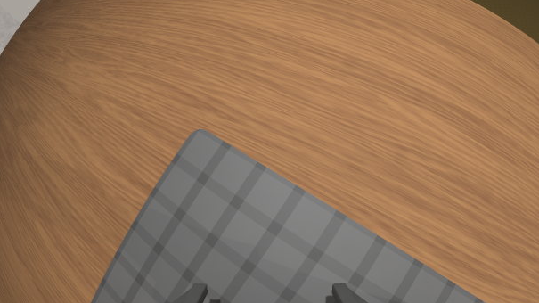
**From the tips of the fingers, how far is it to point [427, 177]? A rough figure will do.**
The fingertips are 0.15 metres from point [427, 177].

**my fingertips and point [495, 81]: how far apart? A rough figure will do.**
Estimated at 0.31 metres.

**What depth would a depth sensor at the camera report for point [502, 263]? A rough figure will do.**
I'd estimate 0.16 metres.

